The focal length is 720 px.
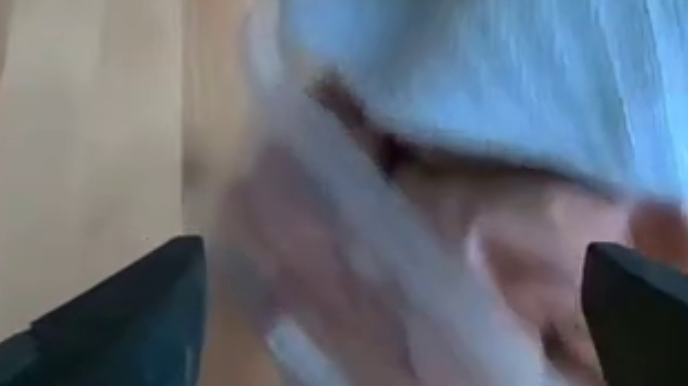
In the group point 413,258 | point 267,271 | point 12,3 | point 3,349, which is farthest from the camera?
point 12,3

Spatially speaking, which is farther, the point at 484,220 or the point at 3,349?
the point at 484,220

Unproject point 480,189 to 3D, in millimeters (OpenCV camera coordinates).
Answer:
(40, -1, 210)

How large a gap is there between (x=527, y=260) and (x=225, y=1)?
0.297 m

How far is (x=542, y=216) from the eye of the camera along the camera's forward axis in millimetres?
205

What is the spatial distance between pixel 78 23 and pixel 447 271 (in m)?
0.271

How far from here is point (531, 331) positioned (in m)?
0.208

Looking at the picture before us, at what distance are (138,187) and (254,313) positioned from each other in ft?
0.274

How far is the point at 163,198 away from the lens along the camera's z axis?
0.350 metres

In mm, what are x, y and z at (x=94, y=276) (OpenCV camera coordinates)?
(-110, 36, 316)

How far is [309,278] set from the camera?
0.915ft

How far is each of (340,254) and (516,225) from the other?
69 millimetres

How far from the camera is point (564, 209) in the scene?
0.208 meters

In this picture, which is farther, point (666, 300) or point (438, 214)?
point (438, 214)

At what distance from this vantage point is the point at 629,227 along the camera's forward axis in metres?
0.230

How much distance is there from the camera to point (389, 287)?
0.223 m

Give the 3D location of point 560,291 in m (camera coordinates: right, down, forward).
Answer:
(0.062, 0.028, 0.208)

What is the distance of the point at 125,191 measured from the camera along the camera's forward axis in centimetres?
34.3

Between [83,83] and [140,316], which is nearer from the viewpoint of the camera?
[140,316]

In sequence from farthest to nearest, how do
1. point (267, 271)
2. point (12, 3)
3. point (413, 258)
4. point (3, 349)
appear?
point (12, 3) > point (267, 271) > point (413, 258) > point (3, 349)

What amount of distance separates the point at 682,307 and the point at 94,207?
29.3cm

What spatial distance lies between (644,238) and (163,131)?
0.239 meters

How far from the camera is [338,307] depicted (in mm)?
273
